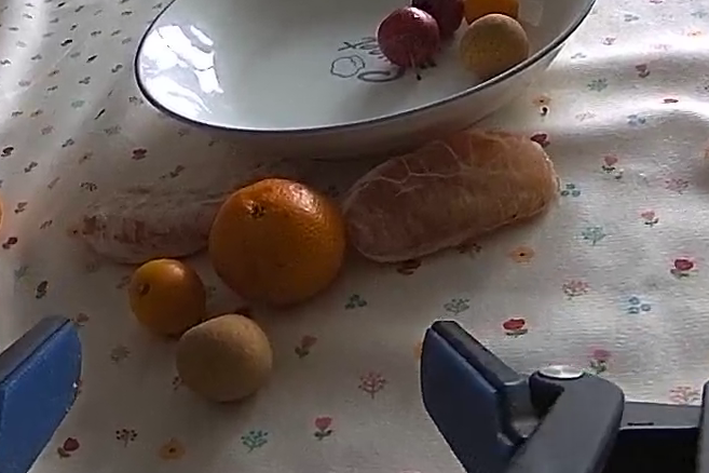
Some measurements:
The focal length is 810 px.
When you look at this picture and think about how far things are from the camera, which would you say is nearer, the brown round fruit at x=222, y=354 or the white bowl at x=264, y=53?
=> The brown round fruit
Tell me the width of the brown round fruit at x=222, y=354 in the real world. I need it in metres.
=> 0.029 metres
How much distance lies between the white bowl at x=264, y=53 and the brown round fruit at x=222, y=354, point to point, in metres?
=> 0.195 metres
